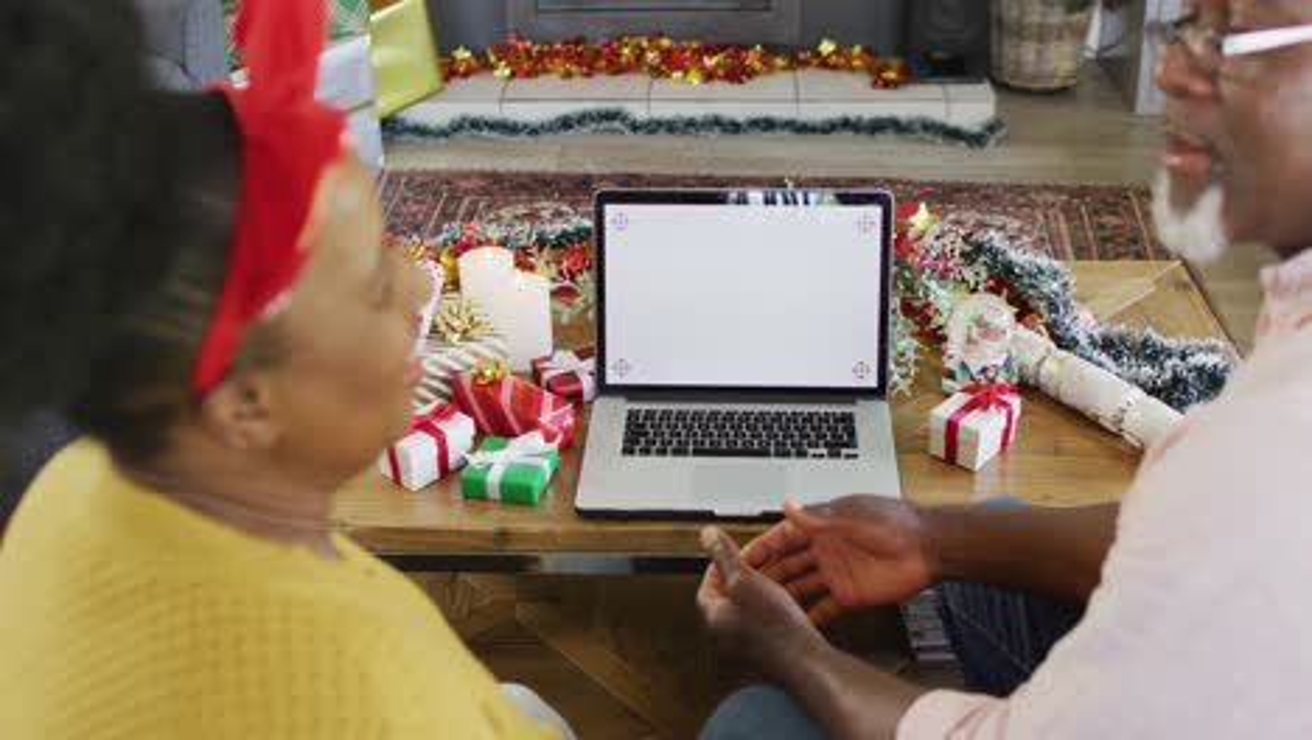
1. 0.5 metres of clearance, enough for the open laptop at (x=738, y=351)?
yep
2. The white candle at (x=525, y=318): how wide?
0.07 metres
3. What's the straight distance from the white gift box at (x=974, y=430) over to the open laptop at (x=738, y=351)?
0.31 metres
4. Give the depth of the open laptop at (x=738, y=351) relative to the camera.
2.74 metres
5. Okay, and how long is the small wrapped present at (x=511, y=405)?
0.15 metres
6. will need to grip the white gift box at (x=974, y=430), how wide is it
0.08 metres
